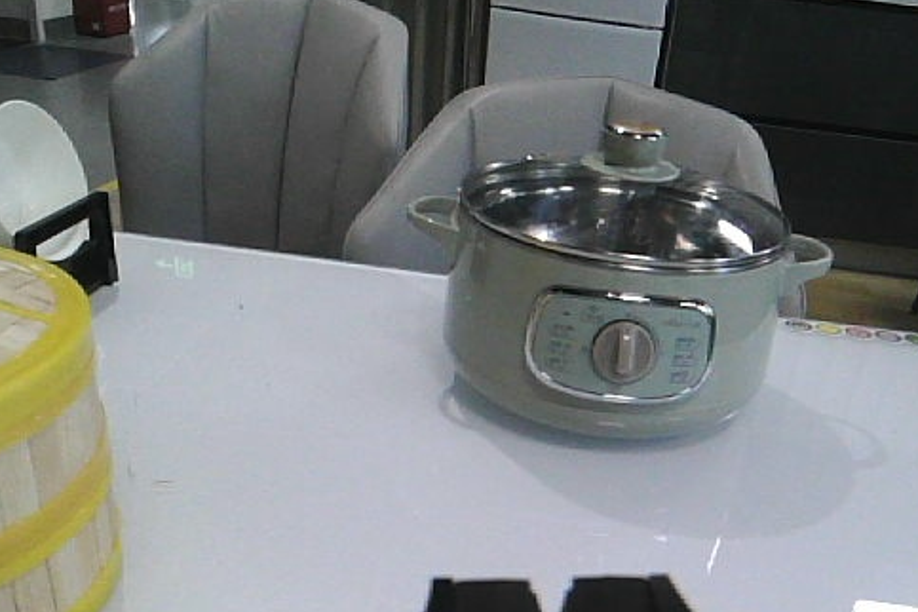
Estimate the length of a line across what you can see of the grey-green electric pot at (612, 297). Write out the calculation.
Real size ≈ 18.5 cm
Edge pixels: (600, 436), (627, 167)
Size in the image = √((627 − 600)² + (436 − 167)²) = 270 px
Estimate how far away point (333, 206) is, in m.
1.476
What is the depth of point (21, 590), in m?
0.402
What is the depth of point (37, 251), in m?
0.680
